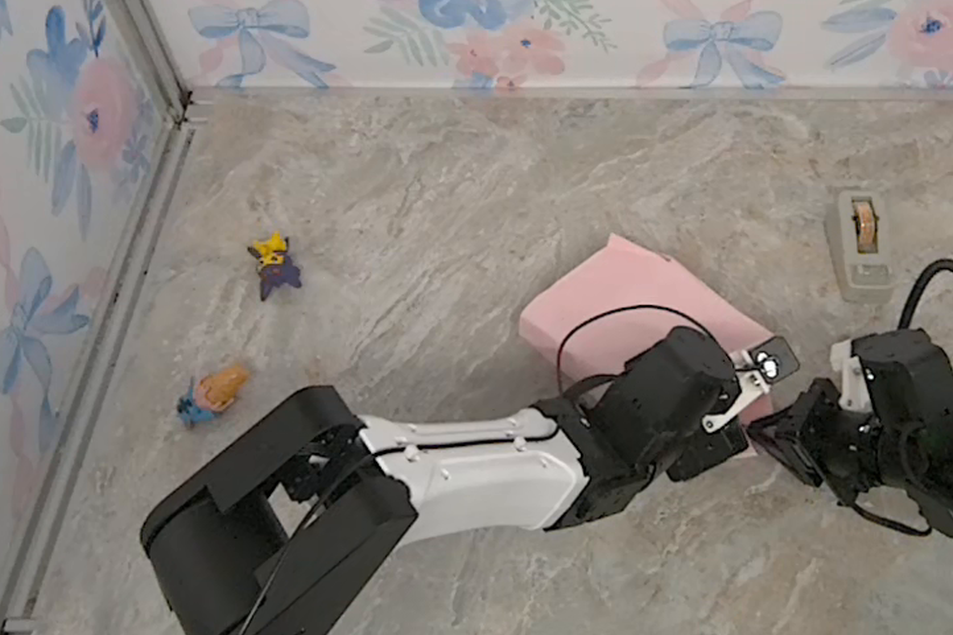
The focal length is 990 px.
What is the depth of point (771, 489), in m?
0.92
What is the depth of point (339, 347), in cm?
101.6
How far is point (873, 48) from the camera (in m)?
1.25
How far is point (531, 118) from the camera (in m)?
1.23
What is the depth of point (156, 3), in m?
1.17
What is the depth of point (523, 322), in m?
0.96
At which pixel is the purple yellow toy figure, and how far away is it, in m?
(275, 267), 1.044 m
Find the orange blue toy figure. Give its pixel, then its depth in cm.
(213, 394), 94.5 cm
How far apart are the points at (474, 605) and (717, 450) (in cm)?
25.3
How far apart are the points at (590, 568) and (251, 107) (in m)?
0.71
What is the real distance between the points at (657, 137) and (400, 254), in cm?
34.5
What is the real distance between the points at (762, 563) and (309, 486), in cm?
49.2
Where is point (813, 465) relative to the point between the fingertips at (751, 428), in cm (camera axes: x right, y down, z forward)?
3.7, 1.0, -9.3
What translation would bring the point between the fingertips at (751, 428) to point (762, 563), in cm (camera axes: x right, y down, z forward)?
0.0, 10.6, -5.7
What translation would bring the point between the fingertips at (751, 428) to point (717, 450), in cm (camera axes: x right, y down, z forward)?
-4.9, -1.1, -12.4
